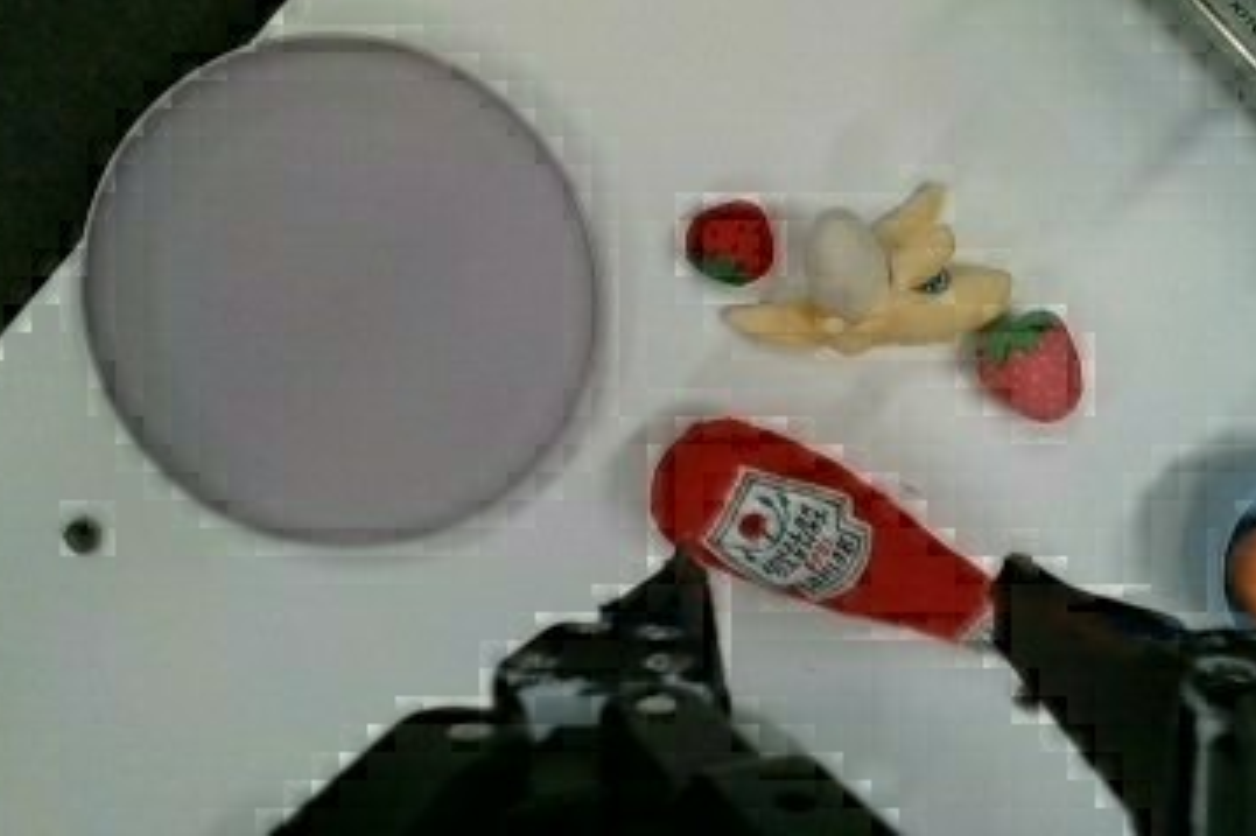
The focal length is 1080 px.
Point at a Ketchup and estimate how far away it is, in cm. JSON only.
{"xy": [820, 536], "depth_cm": 51.3}
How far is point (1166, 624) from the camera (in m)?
0.137
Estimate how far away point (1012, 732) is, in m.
0.549
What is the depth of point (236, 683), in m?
0.537
